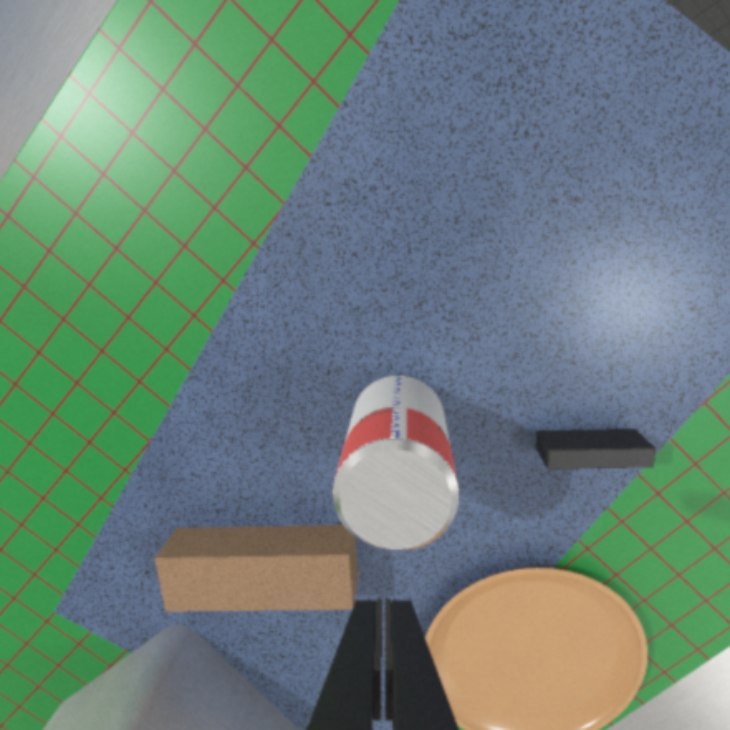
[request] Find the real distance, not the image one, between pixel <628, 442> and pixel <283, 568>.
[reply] 10.2 inches.
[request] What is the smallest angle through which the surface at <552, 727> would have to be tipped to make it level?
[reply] 31°.
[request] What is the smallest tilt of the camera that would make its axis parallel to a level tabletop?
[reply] 74°.
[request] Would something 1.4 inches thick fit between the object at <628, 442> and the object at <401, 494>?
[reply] Yes.
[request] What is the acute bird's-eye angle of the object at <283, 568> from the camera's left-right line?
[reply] 4°.
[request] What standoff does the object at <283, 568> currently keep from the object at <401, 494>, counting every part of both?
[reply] 2.5 inches.
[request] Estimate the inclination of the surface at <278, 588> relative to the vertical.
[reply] 90°.
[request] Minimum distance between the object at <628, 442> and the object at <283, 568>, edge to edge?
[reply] 6.0 inches.
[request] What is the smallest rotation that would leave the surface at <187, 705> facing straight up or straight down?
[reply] 90°.
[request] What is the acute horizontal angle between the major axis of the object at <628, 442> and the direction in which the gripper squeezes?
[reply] 3°.
